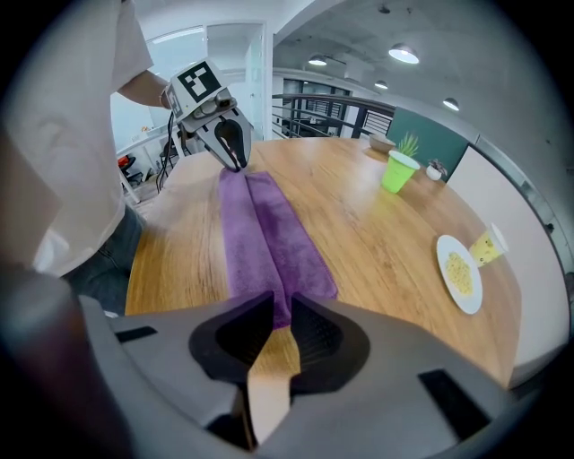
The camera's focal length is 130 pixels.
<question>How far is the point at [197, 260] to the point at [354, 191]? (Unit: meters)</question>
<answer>0.294 m.</answer>
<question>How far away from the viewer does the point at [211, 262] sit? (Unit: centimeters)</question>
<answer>15.2 cm.</answer>
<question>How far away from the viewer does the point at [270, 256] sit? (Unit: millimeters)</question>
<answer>149 mm.</answer>
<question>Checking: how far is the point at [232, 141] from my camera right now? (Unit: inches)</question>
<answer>9.6 in.</answer>
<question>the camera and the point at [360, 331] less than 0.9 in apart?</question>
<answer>No.</answer>
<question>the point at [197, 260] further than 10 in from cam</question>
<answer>No.</answer>
